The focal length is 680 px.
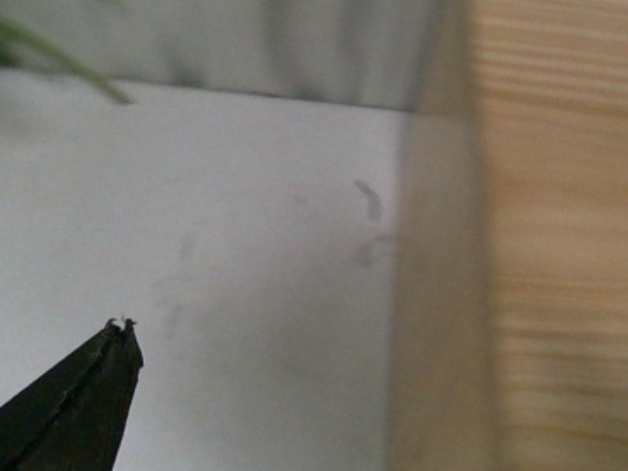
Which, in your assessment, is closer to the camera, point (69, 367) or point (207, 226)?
point (69, 367)

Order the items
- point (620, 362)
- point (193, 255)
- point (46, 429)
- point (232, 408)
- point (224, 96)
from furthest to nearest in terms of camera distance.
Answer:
point (224, 96)
point (193, 255)
point (232, 408)
point (620, 362)
point (46, 429)

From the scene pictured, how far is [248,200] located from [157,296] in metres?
0.092

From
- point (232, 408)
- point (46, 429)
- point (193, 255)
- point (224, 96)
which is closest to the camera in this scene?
point (46, 429)

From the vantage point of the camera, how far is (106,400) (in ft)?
0.303

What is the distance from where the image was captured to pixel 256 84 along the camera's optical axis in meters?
0.512

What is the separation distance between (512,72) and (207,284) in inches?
9.76

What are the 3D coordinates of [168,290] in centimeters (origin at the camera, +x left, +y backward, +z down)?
(9.0, -42.6, 3.4)

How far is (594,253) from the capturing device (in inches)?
7.87

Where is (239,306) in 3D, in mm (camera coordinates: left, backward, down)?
(45, -423, 43)

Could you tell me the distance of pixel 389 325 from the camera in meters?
0.419

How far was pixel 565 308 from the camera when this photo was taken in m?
0.189

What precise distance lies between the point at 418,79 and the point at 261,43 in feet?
0.376

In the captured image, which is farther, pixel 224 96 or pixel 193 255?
pixel 224 96

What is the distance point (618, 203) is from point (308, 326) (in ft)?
0.781

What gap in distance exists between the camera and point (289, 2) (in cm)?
43.7

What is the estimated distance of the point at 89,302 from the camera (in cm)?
41.8

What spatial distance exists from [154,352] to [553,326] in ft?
0.888

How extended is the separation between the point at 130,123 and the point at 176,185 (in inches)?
2.69

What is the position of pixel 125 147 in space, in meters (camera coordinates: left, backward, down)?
(0.135, -0.488, -0.063)

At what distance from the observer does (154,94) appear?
1.703 feet

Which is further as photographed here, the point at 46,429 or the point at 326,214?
the point at 326,214

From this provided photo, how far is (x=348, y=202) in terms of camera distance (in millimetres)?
473
